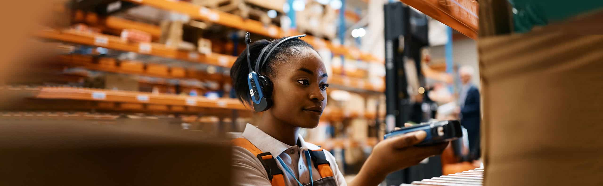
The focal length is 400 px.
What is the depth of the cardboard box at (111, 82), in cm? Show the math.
Endpoints: (84, 79), (139, 84)
Physical size ~ 35.7 cm
Size in the image = sqrt((139 - 84)**2 + (84 - 79)**2) = 55 px
Depth = focal length * physical size / size in the image = 400 * 35.7 / 55 = 259.6 cm
